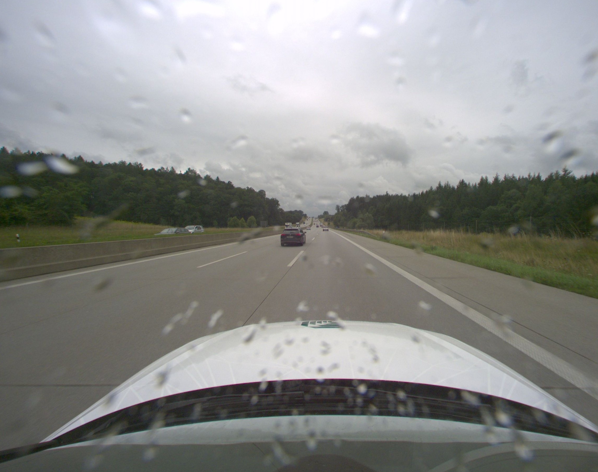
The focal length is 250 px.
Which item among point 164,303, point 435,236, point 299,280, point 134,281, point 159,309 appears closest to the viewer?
point 159,309

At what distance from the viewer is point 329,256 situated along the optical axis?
1265 centimetres

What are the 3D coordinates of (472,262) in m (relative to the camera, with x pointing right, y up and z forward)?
(6.60, -1.01, 9.24)

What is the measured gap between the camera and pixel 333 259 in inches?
454

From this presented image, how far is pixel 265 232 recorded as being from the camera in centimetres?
4326

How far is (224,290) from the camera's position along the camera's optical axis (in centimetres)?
636

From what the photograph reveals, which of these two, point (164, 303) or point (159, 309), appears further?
point (164, 303)

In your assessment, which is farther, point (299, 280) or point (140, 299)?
point (299, 280)

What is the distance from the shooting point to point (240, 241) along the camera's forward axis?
27047 mm

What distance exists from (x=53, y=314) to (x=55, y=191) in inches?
2165

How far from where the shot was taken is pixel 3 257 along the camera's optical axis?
8627mm

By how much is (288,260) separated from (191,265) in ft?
12.9

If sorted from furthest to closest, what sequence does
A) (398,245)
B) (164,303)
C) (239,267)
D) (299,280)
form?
1. (398,245)
2. (239,267)
3. (299,280)
4. (164,303)

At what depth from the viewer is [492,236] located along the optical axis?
16126mm

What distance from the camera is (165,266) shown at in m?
10.5

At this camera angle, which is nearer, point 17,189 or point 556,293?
point 556,293

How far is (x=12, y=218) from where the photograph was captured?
3865 cm

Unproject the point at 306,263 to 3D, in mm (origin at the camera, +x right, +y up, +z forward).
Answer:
(354, -1088, 10576)

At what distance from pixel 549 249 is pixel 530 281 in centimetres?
746

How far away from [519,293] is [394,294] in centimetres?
266

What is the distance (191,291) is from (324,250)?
10367 millimetres

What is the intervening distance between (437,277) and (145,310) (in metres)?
7.11

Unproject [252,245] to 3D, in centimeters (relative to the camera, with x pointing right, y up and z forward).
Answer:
(-363, -75, 2098)
